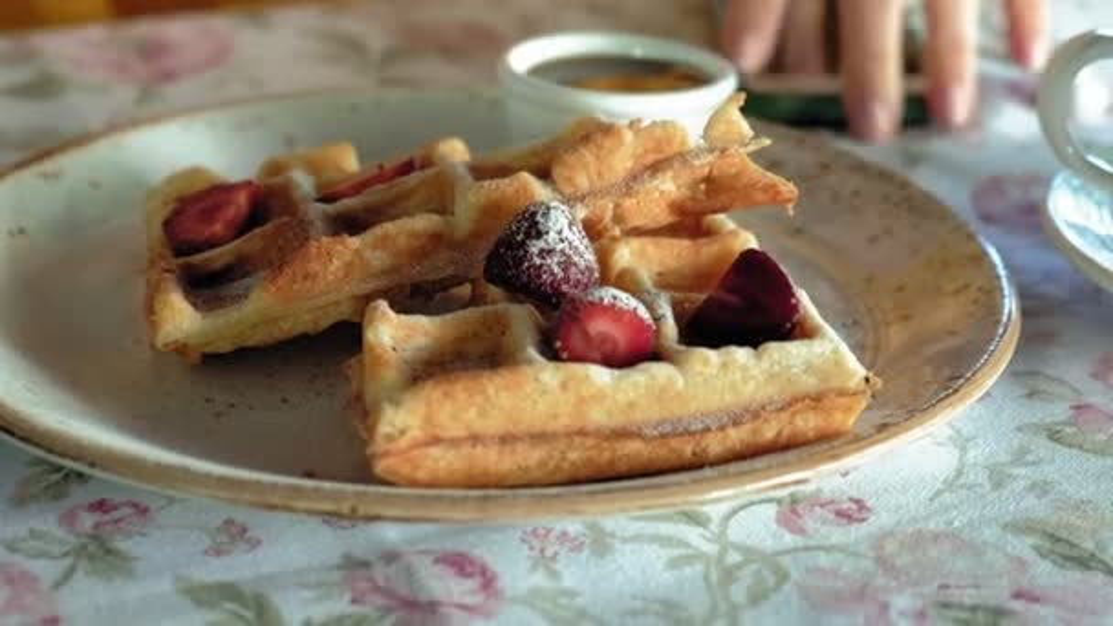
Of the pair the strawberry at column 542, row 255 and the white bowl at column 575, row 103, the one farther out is the white bowl.
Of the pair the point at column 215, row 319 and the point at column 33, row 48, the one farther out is the point at column 33, row 48.
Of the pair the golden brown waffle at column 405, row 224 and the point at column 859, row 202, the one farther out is the point at column 859, row 202.
